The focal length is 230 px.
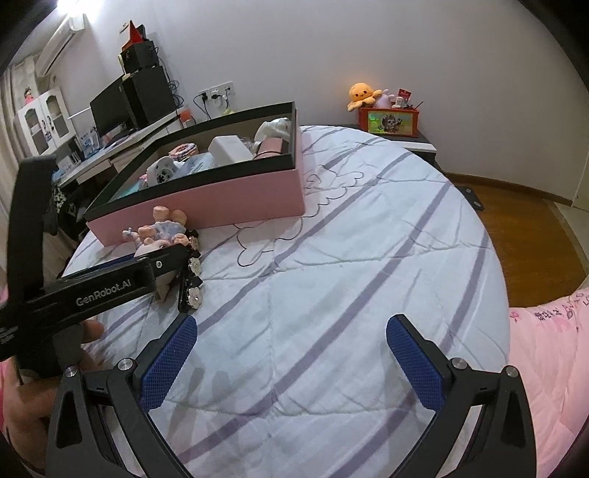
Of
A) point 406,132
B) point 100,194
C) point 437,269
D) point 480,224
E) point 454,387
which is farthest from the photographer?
point 406,132

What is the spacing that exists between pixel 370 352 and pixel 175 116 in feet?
5.175

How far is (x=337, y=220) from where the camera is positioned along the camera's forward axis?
187mm

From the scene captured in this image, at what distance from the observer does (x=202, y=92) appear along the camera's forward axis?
112.7 cm

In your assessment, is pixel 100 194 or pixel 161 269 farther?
pixel 100 194

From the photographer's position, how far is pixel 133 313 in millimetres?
156

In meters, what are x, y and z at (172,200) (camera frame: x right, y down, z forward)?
(-0.109, -0.049, 0.188)

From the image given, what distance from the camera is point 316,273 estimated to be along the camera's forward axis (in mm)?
155

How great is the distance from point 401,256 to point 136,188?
0.305m

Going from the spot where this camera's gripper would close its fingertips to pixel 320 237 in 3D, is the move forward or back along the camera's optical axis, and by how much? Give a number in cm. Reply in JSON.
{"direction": "forward", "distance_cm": 4.8}

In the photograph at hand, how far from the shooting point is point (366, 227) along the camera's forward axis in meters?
0.175

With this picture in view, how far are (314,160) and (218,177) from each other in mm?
139

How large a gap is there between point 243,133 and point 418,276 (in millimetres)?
352

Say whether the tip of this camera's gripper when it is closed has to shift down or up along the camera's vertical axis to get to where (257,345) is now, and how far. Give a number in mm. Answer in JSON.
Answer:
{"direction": "down", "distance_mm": 19}

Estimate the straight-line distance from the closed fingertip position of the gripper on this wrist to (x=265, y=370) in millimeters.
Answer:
36

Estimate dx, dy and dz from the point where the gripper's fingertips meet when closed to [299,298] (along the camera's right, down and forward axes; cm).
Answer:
(0.5, -0.7, 1.6)

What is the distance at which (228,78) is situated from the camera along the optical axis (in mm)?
1060

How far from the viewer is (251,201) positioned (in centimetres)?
19.1

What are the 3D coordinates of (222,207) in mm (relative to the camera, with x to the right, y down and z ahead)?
(-61, -40, 197)

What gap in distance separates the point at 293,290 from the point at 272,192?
0.084 metres

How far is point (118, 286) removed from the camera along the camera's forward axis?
0.094 meters

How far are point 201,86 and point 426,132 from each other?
4.877 feet

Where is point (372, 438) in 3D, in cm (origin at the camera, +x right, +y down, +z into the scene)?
(4.1, 9.2, 7.8)

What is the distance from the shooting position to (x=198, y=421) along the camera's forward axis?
9.6 centimetres

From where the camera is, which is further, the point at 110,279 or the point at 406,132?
the point at 406,132

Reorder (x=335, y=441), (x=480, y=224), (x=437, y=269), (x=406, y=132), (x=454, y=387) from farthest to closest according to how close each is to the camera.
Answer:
(x=406, y=132) > (x=480, y=224) > (x=437, y=269) > (x=335, y=441) > (x=454, y=387)

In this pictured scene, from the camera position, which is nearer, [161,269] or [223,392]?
[223,392]
